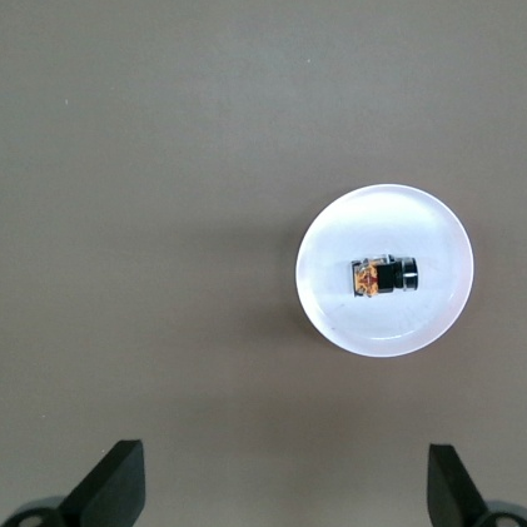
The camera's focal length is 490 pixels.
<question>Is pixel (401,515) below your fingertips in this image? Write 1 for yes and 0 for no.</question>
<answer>1</answer>
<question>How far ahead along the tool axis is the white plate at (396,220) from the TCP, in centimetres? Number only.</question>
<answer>35.4</answer>
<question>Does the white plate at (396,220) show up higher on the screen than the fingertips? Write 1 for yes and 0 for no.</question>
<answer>1</answer>
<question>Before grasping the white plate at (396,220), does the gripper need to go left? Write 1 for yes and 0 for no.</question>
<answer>0</answer>
